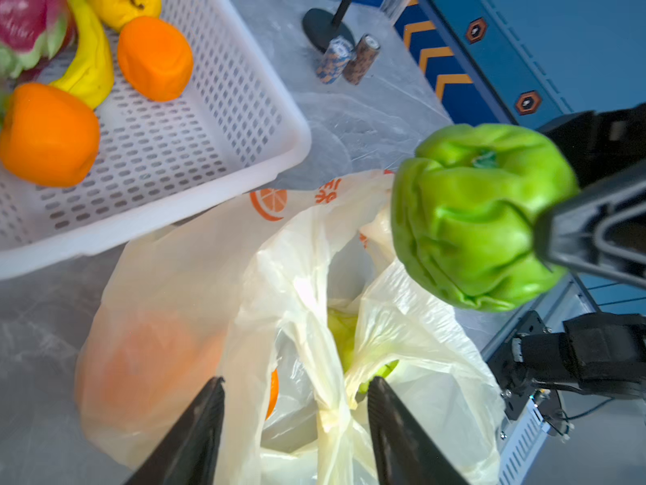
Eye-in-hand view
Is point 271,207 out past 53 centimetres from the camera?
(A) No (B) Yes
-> (A)
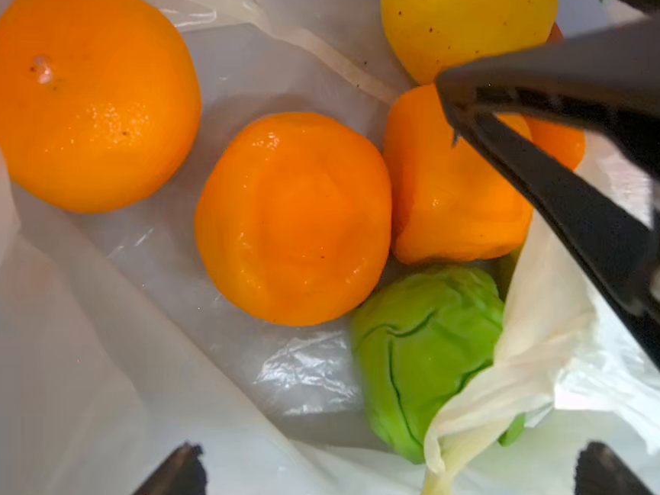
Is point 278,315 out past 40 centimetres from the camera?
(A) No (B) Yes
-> (A)
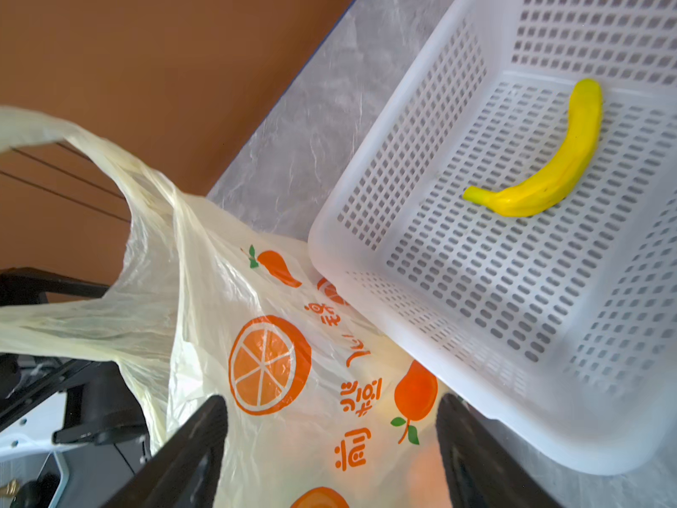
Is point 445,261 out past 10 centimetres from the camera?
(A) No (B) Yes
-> (B)
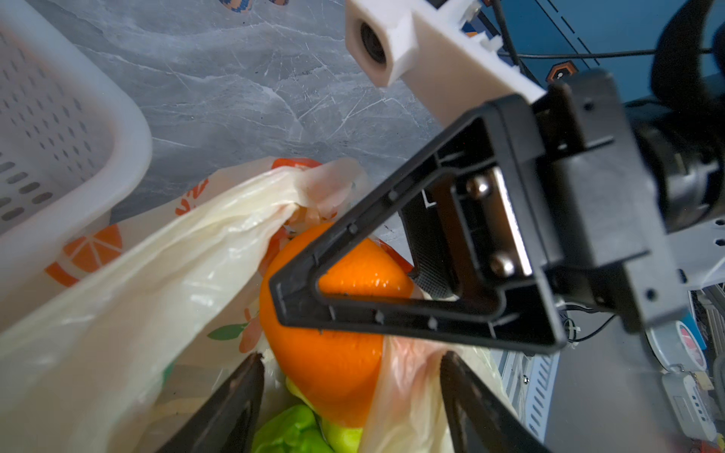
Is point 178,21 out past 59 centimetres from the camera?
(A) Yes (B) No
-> (B)
